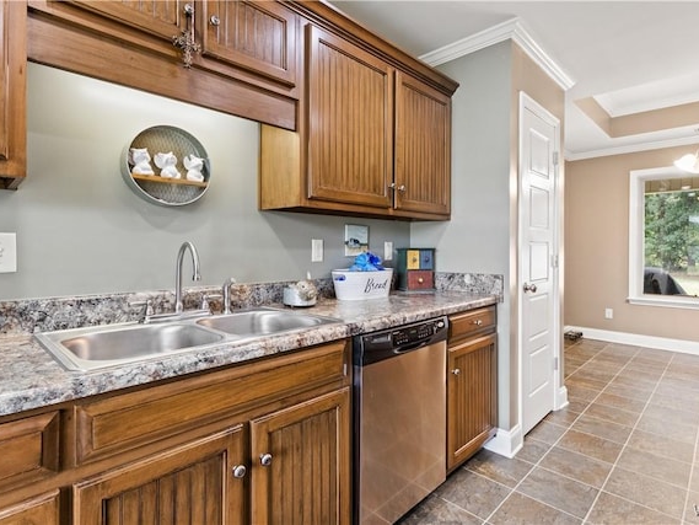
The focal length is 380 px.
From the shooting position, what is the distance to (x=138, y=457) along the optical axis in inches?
35.7

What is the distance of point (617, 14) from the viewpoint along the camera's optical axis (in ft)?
6.66

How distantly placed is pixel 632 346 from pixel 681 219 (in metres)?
1.62

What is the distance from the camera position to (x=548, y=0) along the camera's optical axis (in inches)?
76.1

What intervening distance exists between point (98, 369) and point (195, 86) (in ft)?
3.24

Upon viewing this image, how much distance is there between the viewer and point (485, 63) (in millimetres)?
2305

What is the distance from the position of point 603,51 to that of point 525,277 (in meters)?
1.56

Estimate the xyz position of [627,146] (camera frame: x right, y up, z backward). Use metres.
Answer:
(3.41, 1.42, -4.56)

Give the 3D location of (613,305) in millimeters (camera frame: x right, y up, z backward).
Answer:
(3370, -548, -4741)

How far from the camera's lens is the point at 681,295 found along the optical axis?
4.42 metres

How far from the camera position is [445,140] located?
7.98 feet

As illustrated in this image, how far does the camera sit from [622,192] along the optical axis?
15.3ft

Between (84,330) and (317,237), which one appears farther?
(317,237)

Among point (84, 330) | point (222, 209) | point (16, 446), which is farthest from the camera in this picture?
point (222, 209)

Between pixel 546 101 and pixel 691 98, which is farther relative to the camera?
pixel 691 98

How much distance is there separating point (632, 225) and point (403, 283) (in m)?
3.81

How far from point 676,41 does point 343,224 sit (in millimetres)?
2364

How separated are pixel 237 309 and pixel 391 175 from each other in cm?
107

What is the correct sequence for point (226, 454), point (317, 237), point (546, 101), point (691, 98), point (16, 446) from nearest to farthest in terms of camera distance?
1. point (16, 446)
2. point (226, 454)
3. point (317, 237)
4. point (546, 101)
5. point (691, 98)

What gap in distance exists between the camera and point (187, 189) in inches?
64.1

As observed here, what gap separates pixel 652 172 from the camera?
14.5 ft

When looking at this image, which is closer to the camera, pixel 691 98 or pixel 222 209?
pixel 222 209

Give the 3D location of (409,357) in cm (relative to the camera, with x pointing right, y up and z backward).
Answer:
(26, -40, -161)
